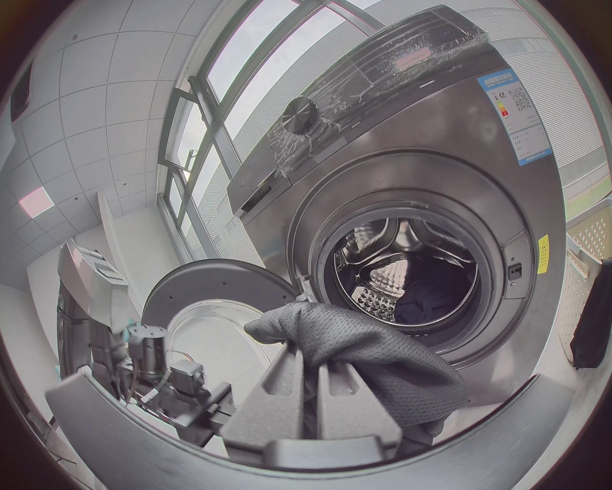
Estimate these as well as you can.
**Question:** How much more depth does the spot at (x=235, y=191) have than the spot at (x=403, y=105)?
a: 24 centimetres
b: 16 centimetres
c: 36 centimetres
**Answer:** a

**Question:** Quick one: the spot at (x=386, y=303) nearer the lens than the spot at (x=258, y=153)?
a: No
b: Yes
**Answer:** a

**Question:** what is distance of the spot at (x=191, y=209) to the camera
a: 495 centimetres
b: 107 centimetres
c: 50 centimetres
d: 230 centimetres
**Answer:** d

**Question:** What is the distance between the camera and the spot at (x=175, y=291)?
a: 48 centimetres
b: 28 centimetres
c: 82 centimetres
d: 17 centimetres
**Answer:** b

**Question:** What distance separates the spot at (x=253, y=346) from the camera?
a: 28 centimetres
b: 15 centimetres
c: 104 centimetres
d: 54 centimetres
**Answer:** a

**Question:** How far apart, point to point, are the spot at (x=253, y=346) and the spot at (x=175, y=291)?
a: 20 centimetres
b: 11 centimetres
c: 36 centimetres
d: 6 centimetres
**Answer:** a

